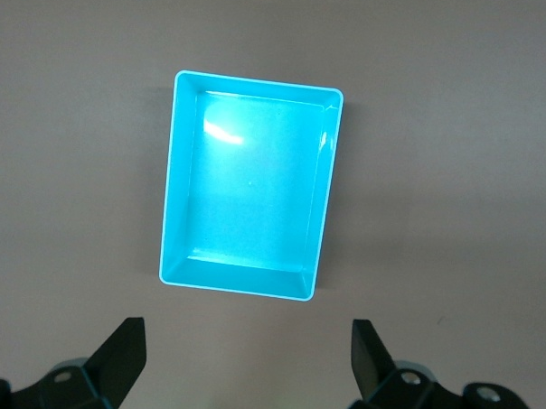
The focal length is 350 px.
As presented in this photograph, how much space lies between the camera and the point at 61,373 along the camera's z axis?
0.341 ft

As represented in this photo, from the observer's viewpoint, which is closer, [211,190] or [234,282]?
[234,282]

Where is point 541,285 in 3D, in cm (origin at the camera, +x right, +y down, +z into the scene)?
(49.8, 15.1, 64.6)

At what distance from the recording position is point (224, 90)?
56.8 cm

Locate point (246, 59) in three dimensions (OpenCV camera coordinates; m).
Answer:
(-0.044, -0.242, 0.582)

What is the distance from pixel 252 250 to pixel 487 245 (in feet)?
1.400

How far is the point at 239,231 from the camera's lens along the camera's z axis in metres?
0.628

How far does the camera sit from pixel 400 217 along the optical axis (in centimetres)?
62.5

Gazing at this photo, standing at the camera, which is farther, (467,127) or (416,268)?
(416,268)

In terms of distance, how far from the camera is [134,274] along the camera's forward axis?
640mm

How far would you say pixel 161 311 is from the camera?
2.137ft

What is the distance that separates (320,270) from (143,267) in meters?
0.324

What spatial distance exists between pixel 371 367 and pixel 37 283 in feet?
2.332

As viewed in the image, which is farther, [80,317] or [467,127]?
[80,317]

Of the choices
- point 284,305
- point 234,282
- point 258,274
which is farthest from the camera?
point 284,305

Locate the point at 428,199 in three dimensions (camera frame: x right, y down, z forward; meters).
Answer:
(0.274, -0.008, 0.620)

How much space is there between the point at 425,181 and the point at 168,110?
1.513 ft

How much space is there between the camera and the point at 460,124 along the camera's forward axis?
60.0 cm

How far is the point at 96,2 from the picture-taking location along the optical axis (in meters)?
0.567

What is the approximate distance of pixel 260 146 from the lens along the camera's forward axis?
60.4cm

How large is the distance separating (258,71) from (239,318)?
442mm

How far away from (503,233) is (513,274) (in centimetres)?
8.2

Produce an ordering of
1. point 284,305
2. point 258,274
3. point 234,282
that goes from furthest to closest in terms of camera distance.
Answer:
point 284,305 → point 258,274 → point 234,282
